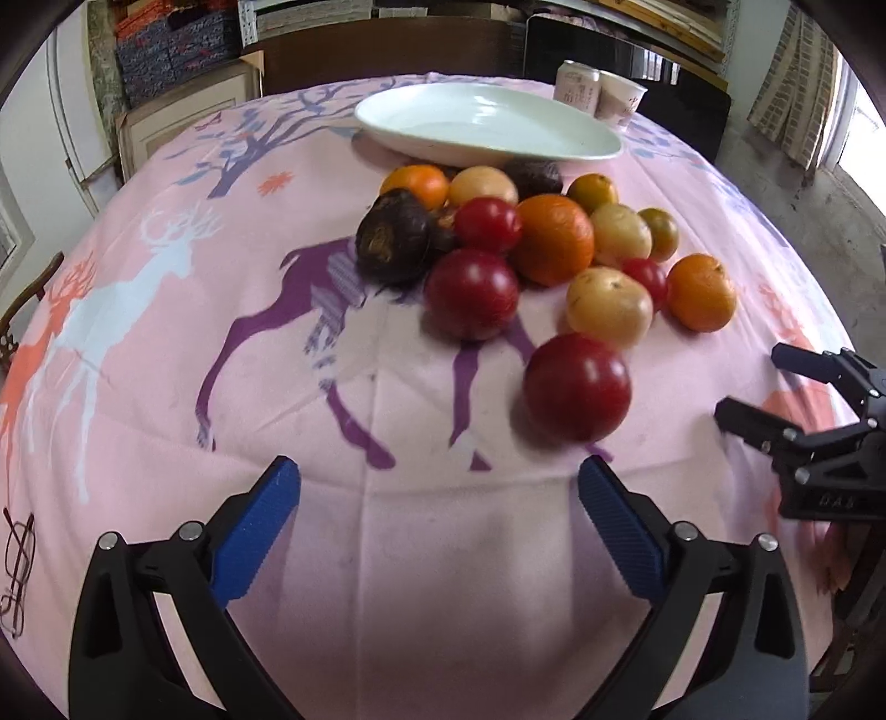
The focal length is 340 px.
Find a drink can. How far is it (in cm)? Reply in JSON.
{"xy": [576, 88], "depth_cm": 32.3}
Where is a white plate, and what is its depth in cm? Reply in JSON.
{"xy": [447, 123], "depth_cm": 29.4}
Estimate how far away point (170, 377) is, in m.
0.131
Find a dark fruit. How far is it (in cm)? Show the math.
Location: (472, 291)
Edges: (425, 285), (517, 304)
Size in pixels = √((517 − 425)² + (304 − 285)²) = 94 px
True size ≈ 3.8 cm
Depth = focal length × true size / size in pixels = 340 × 3.8 / 94 = 13.7 cm
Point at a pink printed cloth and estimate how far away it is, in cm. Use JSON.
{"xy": [210, 333], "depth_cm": 14.7}
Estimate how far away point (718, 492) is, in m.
0.107
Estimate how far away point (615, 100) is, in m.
0.325
